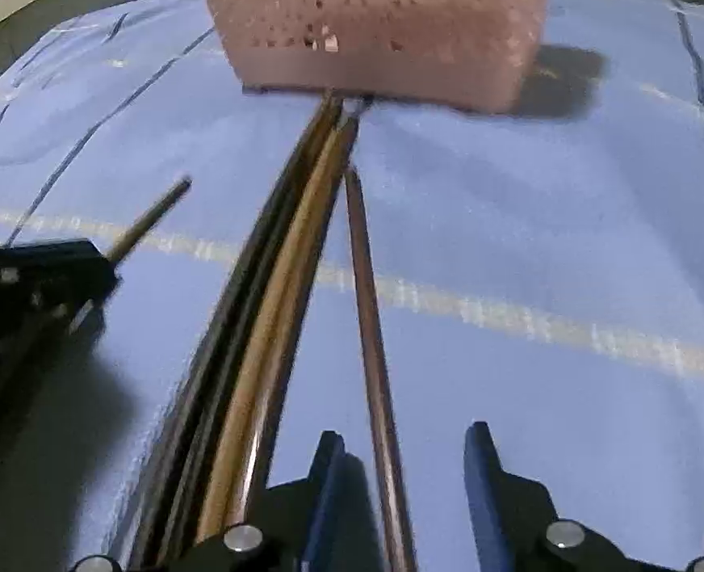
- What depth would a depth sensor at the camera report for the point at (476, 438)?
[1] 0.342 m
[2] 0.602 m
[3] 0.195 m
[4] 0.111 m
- [4]
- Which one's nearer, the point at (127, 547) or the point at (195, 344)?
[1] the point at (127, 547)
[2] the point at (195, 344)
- [1]
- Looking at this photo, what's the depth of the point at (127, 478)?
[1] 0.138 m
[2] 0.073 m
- [1]
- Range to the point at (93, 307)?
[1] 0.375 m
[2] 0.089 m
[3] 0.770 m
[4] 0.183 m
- [4]
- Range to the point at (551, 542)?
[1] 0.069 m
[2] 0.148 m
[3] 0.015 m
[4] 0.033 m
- [1]
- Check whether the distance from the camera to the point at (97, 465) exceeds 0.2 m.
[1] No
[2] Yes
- [1]
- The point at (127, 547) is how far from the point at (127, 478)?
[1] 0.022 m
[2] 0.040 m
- [1]
